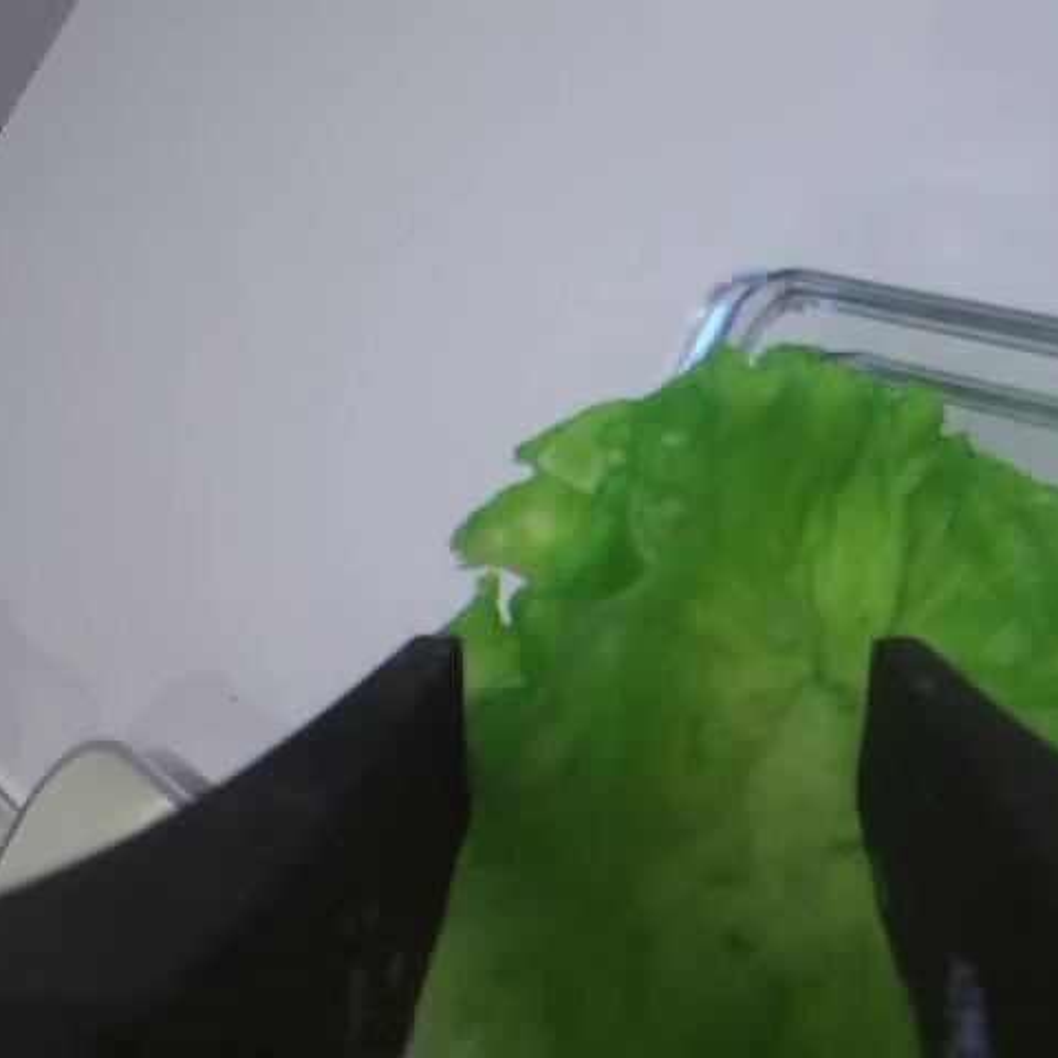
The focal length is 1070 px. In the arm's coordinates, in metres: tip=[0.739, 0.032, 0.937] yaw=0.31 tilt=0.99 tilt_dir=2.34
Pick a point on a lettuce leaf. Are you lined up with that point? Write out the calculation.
Lettuce leaf: at (713, 538)
Where the gripper would land if it went straight down: (773, 760)
Offset right in the picture ≈ 0.000 m
Offset up in the picture ≈ 0.026 m
Picture right, in the arm's axes = (cos(yaw), sin(yaw)) = (cos(0.31), sin(0.31)) = (0.952, 0.305)
Picture up, in the arm's axes = (-sin(yaw), cos(yaw)) = (-0.305, 0.952)
Move = offset right · picture right + offset up · picture up = 0.000 · (0.952, 0.305) + 0.026 · (-0.305, 0.952) = (-0.008, 0.025) m
Target = tip + move = (0.739, 0.032) + (-0.008, 0.025) = (0.731, 0.057) m
Length of the move = √((-0.008)² + 0.025²) = 0.026 m
Lined up (within 0.02 m)? 0.026 ≥ 0.02, so no
